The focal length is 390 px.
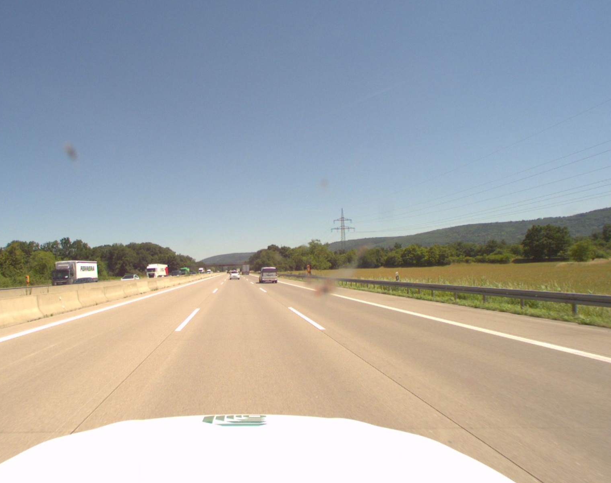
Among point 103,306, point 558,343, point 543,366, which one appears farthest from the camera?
point 103,306

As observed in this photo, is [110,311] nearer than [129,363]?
No

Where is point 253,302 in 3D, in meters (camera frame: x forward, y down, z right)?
(18.14, 2.83, -2.55)

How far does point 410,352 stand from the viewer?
734 cm

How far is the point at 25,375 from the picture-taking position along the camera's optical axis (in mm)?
5086

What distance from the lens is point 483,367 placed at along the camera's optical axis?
634cm

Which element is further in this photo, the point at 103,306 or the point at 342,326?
the point at 103,306

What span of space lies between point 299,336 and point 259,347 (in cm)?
166

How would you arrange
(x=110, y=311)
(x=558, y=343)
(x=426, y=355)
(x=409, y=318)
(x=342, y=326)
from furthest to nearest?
(x=110, y=311) → (x=409, y=318) → (x=342, y=326) → (x=558, y=343) → (x=426, y=355)

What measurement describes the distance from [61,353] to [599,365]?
8974 mm

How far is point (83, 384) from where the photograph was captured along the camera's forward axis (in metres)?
4.64

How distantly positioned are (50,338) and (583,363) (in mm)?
10161

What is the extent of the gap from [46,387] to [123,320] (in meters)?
7.11

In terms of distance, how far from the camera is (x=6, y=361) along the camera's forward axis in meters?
5.79

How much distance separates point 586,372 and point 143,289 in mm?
26058

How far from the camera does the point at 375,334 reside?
9.23 metres

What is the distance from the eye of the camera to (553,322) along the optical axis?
11.7 m

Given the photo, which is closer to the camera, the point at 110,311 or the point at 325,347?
the point at 325,347

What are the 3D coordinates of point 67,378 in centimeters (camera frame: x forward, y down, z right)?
(490, 192, -338)

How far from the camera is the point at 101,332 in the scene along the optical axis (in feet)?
29.3

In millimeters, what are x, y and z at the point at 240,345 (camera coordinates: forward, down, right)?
(7649, 2077, -1345)

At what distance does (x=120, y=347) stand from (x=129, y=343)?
531 mm

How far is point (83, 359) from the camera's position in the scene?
6.10 m
